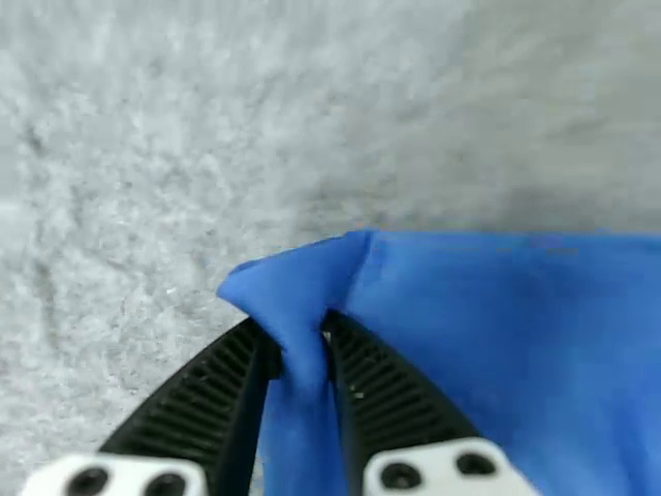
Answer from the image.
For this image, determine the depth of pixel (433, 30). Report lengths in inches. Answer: It's roughly 5.0 in from the lens.
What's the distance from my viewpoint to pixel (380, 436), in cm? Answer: About 8.1 cm.
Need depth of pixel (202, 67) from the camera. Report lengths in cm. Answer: That's 12.8 cm.
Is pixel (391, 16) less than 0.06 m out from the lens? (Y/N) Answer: N
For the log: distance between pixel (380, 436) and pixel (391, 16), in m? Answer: ~0.104 m
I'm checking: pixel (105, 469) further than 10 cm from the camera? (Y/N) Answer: N
